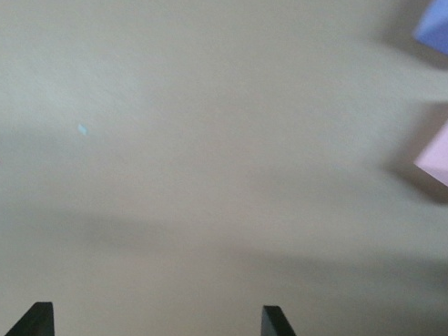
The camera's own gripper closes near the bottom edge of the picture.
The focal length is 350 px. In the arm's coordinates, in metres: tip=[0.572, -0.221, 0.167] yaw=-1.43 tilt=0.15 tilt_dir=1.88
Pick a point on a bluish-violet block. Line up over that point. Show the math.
Bluish-violet block: at (443, 26)
Where the gripper would land: (196, 234)
Error right in the image: about 0.184 m
Error up in the image: about 0.162 m
Image right, in the arm's axes = (cos(yaw), sin(yaw)) = (cos(-1.43), sin(-1.43)) = (0.140, -0.990)
Image up, in the arm's axes = (-sin(yaw), cos(yaw)) = (0.990, 0.140)
Move = error right * image right + error up * image up = 0.184 * (0.140, -0.990) + 0.162 * (0.990, 0.140) = (0.186, -0.159) m
New position = tip + move = (0.572, -0.221) + (0.186, -0.159) = (0.758, -0.380) m
Length of the move = sqrt(0.186^2 + (-0.159)^2) = 0.245 m
Lined up already (within 0.02 m)? 0.245 >= 0.02, so no
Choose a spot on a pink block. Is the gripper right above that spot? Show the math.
Pink block: at (443, 158)
Where the gripper would land: (196, 234)
Error right in the image: about 0.195 m
Error up in the image: about 0.068 m
Image right, in the arm's axes = (cos(yaw), sin(yaw)) = (cos(-1.43), sin(-1.43)) = (0.140, -0.990)
Image up, in the arm's axes = (-sin(yaw), cos(yaw)) = (0.990, 0.140)
Move = error right * image right + error up * image up = 0.195 * (0.140, -0.990) + 0.068 * (0.990, 0.140) = (0.095, -0.184) m
New position = tip + move = (0.572, -0.221) + (0.095, -0.184) = (0.667, -0.405) m
Length of the move = sqrt(0.095^2 + (-0.184)^2) = 0.207 m
Lined up (within 0.02 m)? 0.207 >= 0.02, so no
